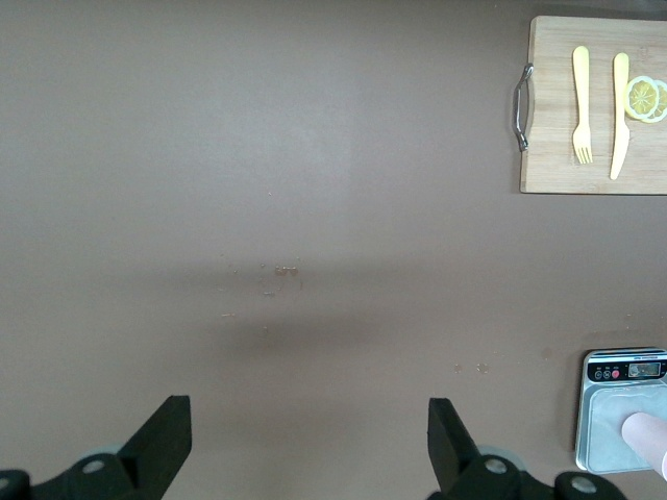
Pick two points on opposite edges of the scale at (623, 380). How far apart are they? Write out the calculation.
Actual size ≈ 19.7 cm
Opposite edges: (621, 349), (621, 471)
Apparent size = 471 - 349 = 122 px
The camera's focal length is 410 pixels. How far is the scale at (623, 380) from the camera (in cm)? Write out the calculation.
Distance = focal length × actual size / apparent size = 410 × 19.7 / 122 = 66.2 cm
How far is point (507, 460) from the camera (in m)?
0.105
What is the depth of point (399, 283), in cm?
59.3
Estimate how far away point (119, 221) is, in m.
0.537
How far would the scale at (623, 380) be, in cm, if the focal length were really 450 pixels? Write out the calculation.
Distance = focal length × actual size / apparent size = 450 × 19.7 / 122 = 72.7 cm
